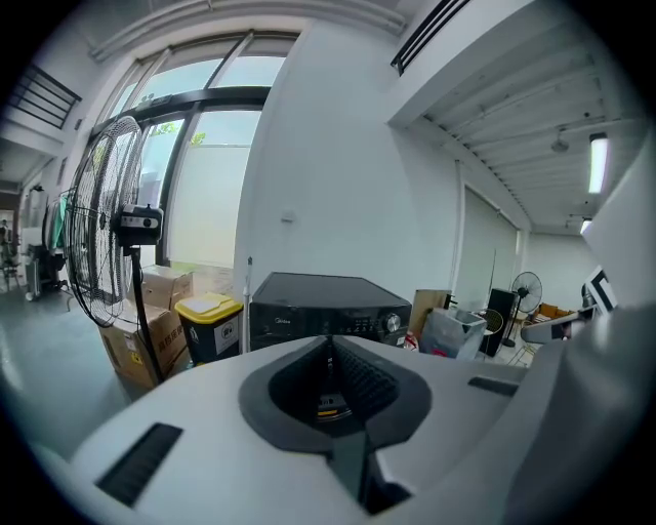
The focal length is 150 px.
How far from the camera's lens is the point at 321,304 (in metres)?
0.493

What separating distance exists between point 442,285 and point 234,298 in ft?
6.985

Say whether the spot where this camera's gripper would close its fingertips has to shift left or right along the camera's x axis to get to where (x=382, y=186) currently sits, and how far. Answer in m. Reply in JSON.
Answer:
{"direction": "right", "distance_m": 0.477}

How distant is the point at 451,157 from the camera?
1447 mm

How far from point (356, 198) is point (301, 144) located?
63.3cm

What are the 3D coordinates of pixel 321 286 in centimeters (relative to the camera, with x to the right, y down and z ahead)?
(-3.2, 10.8, 71.1)

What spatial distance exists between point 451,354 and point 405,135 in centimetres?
223.2

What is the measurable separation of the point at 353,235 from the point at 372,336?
34.77 inches

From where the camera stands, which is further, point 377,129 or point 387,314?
point 377,129

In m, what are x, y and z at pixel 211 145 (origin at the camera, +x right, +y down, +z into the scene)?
(-1.191, -1.212, 1.126)

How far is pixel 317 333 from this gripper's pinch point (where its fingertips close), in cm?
39.4

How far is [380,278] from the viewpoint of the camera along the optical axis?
135.3 cm

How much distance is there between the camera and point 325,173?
1132mm

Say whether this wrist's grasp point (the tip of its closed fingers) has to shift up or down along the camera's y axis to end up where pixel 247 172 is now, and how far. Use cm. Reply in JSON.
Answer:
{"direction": "up", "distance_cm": 73.8}

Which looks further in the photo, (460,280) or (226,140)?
(460,280)

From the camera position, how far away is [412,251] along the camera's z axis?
1.407 m

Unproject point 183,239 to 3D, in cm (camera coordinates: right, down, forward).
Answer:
(-142.5, -23.8, 119.6)

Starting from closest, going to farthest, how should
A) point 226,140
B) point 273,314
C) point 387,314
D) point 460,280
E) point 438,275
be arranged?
1. point 273,314
2. point 387,314
3. point 226,140
4. point 438,275
5. point 460,280

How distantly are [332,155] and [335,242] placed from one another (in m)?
0.731

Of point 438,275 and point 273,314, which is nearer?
point 273,314

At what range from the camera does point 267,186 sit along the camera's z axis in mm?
1052

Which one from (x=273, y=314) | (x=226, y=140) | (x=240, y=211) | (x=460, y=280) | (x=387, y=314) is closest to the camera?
(x=273, y=314)

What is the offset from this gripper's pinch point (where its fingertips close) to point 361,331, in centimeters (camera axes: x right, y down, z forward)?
(10.4, 17.9, 38.6)

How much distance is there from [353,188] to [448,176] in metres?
1.348

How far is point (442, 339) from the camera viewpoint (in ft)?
4.133

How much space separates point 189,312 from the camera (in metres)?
0.748

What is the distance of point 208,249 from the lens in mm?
1255
